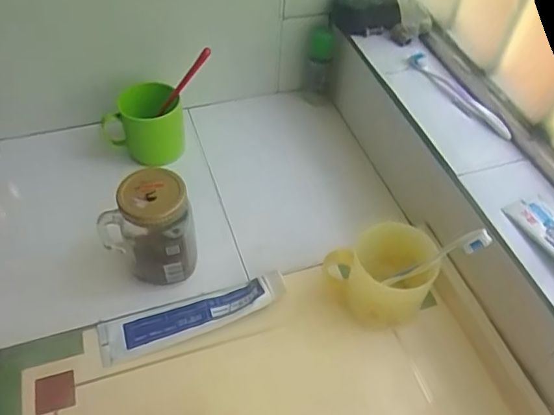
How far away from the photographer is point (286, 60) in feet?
2.820

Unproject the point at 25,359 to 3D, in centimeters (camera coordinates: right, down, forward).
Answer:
(-27.4, 16.6, 56.5)

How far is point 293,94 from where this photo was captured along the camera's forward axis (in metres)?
0.905

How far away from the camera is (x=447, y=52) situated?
2.387 ft

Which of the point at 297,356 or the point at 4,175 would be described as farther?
the point at 4,175

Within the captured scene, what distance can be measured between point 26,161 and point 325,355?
574 millimetres

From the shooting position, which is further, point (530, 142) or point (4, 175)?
point (4, 175)

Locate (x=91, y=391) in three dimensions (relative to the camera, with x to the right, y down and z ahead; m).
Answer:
(-0.198, 0.197, 0.553)

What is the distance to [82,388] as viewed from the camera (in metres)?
0.553

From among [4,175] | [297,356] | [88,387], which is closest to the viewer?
[88,387]

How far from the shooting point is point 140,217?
542 mm

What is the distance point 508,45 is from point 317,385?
0.474 m

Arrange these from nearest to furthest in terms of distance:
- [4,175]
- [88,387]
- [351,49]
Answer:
[88,387] < [351,49] < [4,175]

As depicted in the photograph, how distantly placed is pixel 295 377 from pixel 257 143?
18.11 inches

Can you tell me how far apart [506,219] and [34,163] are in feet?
2.316

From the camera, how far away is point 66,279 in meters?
0.786

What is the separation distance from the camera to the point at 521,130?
2.039 feet

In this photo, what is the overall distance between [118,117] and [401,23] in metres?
0.425

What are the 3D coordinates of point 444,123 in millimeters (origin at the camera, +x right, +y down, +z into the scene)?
(209, -105, 647)

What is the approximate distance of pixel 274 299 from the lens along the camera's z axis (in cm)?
61.1

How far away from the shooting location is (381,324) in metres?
0.583

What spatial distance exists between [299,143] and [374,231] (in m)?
0.408

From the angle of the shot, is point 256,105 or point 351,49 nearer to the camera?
point 351,49
